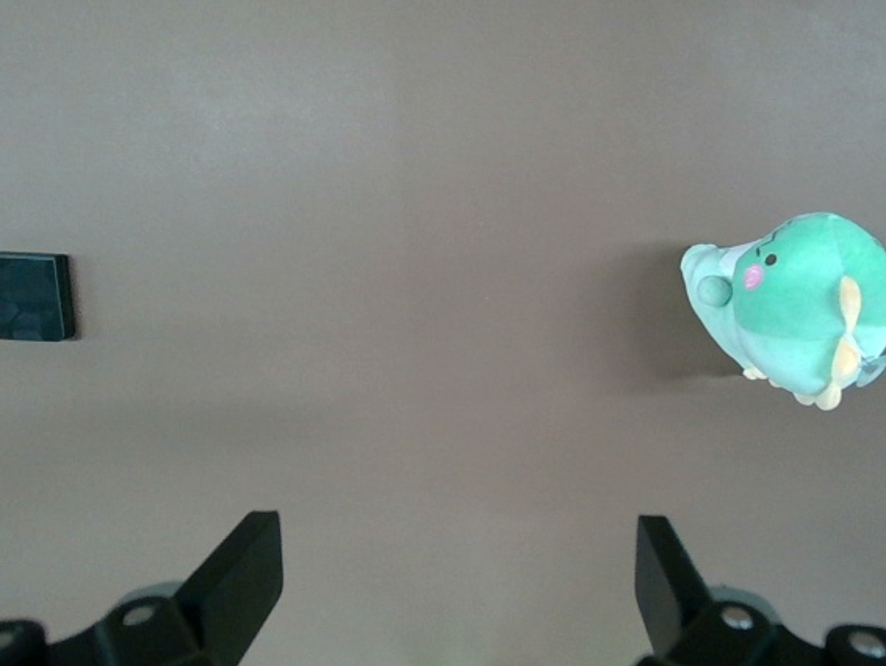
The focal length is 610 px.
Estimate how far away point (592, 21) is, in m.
0.515
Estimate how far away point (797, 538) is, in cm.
61.4
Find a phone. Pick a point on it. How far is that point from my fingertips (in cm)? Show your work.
Where the fingertips would meet: at (464, 530), depth ~ 16.4 cm
Phone: at (35, 296), depth ~ 56.9 cm
Ahead = object depth - fingertip depth = 56.9 - 16.4 = 40.5 cm
Right of the fingertips ~ -43.5 cm
Down from the fingertips ~ -7.2 cm
Distance = sqrt(ahead**2 + right**2 + down**2) = sqrt(40.5**2 + (-43.5)**2 + (-7.2)**2) = 59.9 cm
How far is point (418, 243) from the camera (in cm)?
56.2
